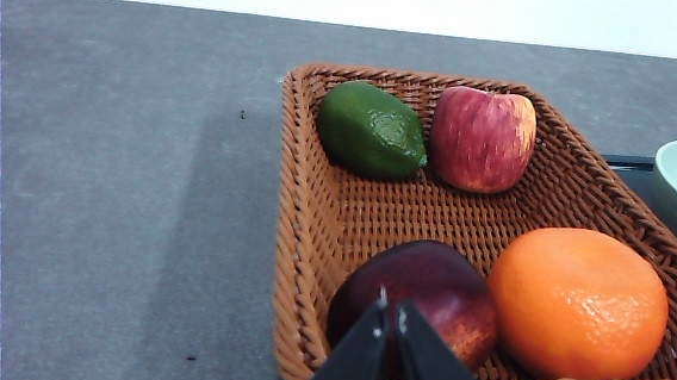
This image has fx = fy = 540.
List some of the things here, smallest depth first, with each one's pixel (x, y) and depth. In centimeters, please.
orange fruit: [579, 304], 21.7 cm
red apple: [479, 141], 34.0 cm
green avocado: [362, 128], 34.9 cm

